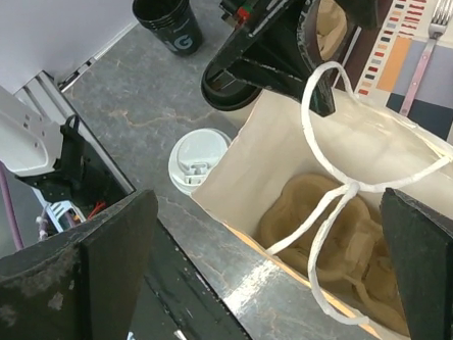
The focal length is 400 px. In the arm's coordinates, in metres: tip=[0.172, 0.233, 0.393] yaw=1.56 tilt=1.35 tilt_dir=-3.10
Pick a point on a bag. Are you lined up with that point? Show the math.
Bag: pixel (364, 146)
Spot straight below the gripper: (341, 292)
Offset right in the picture ≈ 0.039 m
Offset up in the picture ≈ 0.104 m
Picture right, in the arm's axes = (cos(yaw), sin(yaw)) = (cos(1.56), sin(1.56)) = (0.011, 1.000)
Picture up, in the arm's axes = (-sin(yaw), cos(yaw)) = (-1.000, 0.011)
Move = offset right × picture right + offset up × picture up = 0.039 × (0.011, 1.000) + 0.104 × (-1.000, 0.011) = (-0.104, 0.040) m
Goal = tip + move = (0.172, 0.233) + (-0.104, 0.040) = (0.068, 0.273) m
Length of the move = √((-0.104)² + 0.040²) = 0.111 m
Lined up (within 0.02 m)? 0.111 ≥ 0.02, so no
